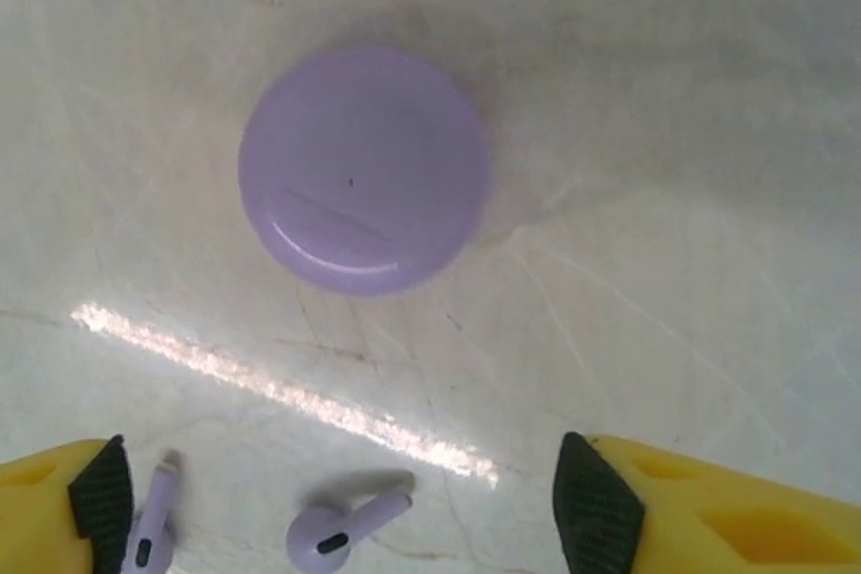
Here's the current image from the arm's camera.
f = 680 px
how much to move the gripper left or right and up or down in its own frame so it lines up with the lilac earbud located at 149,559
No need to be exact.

5 centimetres left, then 8 centimetres down

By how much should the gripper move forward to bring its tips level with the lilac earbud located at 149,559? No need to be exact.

4 centimetres

